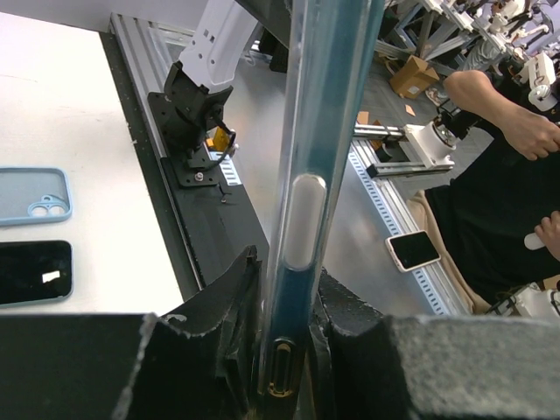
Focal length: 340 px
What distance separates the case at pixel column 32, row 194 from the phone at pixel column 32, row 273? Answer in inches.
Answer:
3.7
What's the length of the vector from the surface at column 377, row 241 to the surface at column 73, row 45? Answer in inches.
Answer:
25.4
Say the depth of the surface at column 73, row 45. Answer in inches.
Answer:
20.6
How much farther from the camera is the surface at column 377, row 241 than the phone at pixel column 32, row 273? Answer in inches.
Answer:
14.3
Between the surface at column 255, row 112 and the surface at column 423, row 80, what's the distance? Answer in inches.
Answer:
115.0
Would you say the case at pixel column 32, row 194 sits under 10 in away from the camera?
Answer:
No
